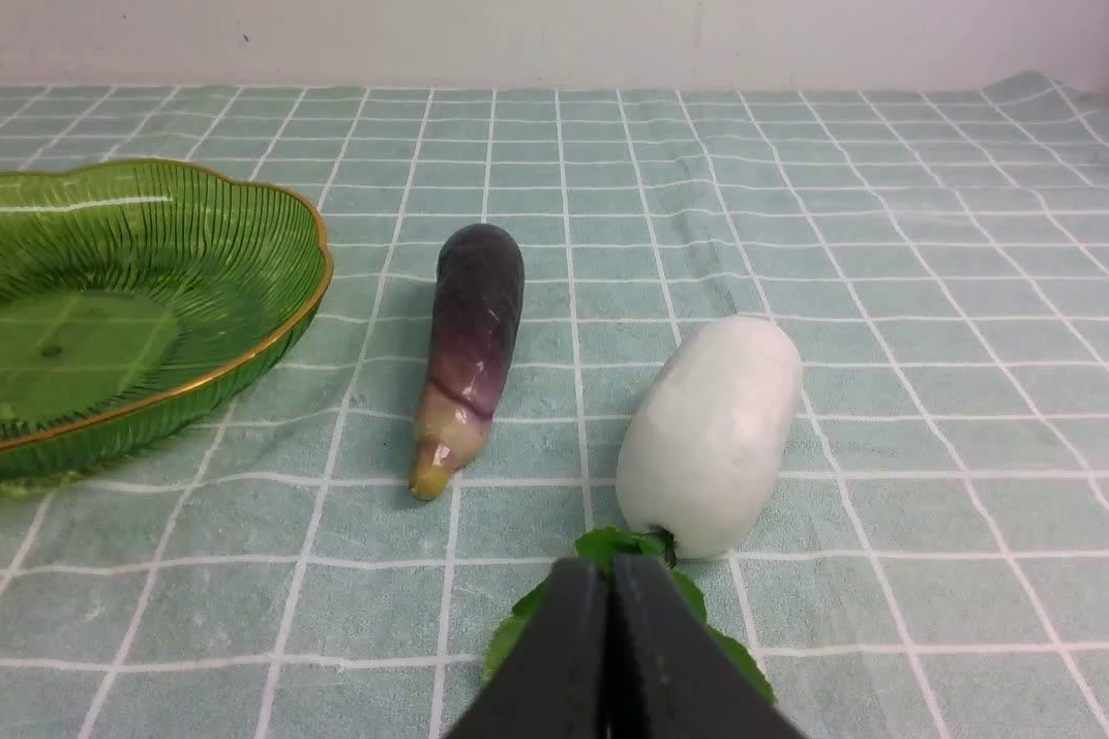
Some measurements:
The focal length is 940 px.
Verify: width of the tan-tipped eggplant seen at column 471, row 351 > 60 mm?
no
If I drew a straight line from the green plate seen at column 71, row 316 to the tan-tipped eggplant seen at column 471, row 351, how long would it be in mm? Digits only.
209
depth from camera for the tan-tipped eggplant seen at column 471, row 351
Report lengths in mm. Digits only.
370
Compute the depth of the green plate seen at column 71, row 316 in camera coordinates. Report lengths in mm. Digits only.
442
